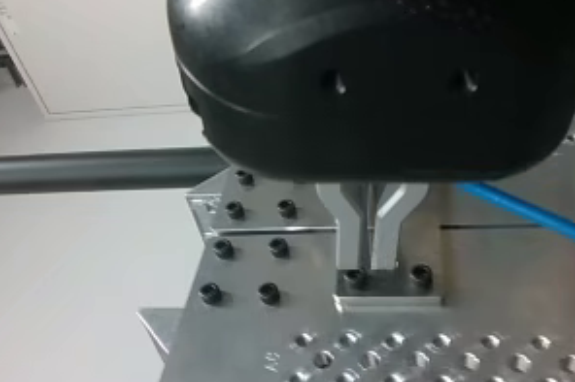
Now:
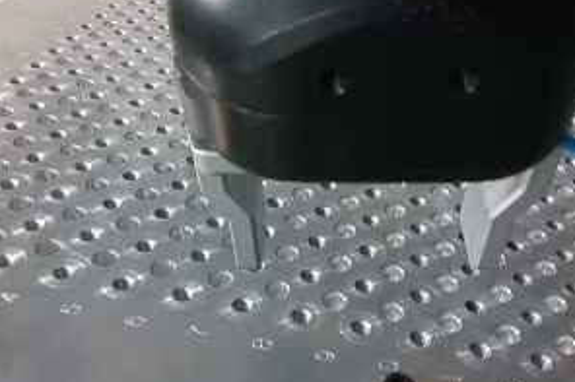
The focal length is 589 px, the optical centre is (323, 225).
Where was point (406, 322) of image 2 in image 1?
out of view
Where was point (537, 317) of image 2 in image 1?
out of view
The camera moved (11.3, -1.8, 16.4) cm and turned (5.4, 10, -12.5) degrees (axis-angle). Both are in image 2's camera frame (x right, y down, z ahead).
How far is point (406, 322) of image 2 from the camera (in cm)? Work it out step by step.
Same point in image 1: out of view, so can't triangulate
Estimated depth ≈ 20.0 cm
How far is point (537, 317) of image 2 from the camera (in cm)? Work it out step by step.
Same point in image 1: out of view, so can't triangulate
Estimated depth ≈ 21.2 cm
